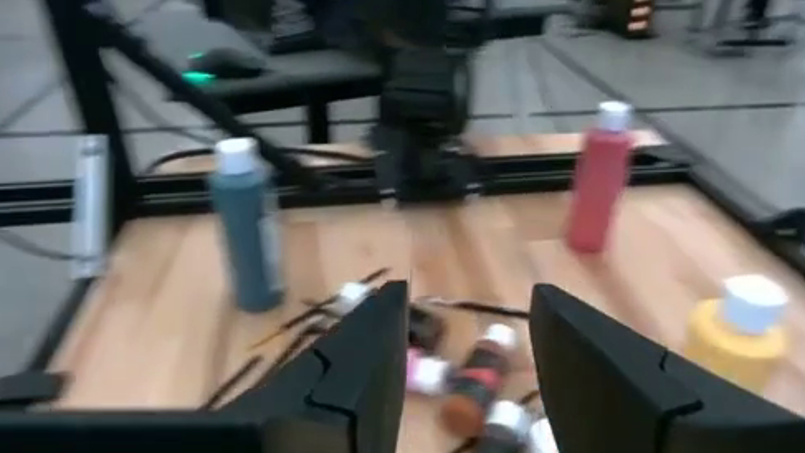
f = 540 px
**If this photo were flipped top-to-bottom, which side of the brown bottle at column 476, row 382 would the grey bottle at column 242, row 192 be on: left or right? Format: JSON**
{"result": "left"}

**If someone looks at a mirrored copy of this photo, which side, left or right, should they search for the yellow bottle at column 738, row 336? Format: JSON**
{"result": "left"}

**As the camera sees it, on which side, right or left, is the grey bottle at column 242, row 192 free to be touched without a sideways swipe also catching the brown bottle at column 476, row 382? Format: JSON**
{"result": "left"}

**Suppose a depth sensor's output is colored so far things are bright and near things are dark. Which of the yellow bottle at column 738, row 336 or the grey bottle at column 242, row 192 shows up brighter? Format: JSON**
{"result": "the grey bottle"}

